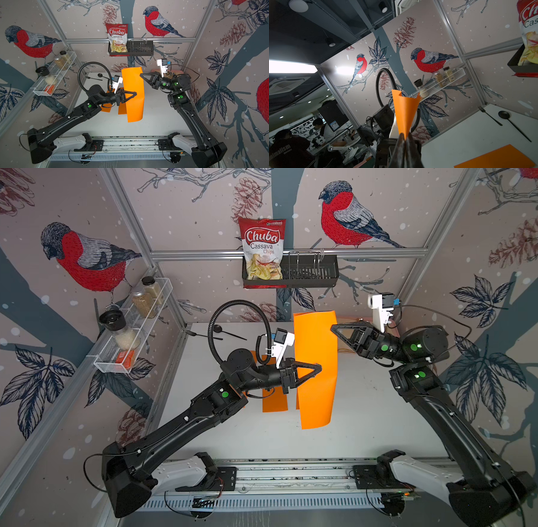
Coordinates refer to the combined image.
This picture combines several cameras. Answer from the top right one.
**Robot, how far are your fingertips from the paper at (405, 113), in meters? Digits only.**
0.027

